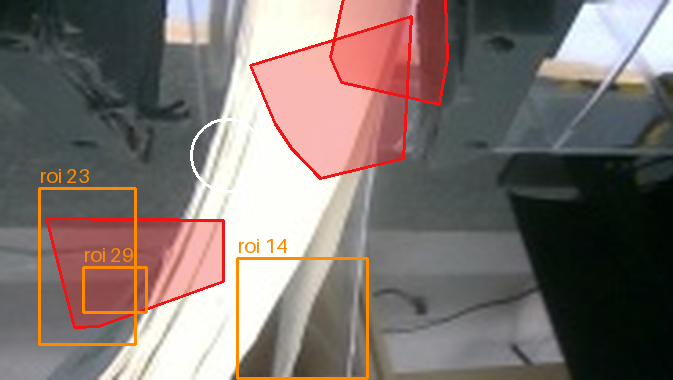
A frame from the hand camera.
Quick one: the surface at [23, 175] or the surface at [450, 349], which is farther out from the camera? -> surface at [450, 349]
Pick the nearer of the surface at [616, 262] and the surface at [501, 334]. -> surface at [616, 262]
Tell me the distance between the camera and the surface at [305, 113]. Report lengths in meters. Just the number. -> 0.09
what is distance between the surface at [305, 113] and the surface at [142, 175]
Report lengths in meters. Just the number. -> 1.46
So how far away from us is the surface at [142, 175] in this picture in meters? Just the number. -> 1.50
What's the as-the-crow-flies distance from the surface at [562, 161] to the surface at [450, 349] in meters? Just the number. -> 0.94
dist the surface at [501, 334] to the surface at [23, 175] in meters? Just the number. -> 1.53
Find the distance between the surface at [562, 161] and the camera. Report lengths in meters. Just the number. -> 1.67
